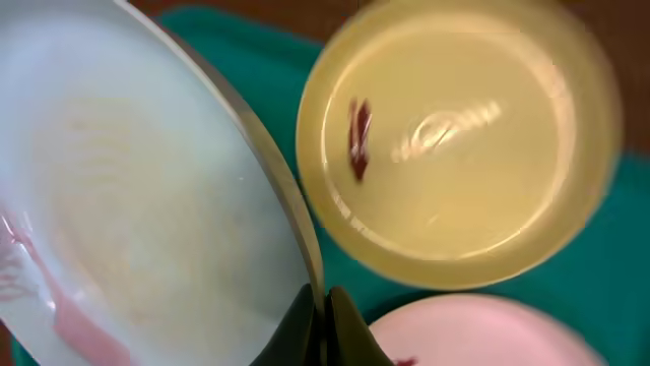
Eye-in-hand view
The depth of pixel (531, 87) is 217mm.
The Euclidean distance from pixel (599, 329) to pixel (531, 87) measures 164mm.
Of the two, pixel (454, 45) and pixel (339, 341), the farther is pixel (454, 45).
The depth of pixel (569, 296) is 216mm.
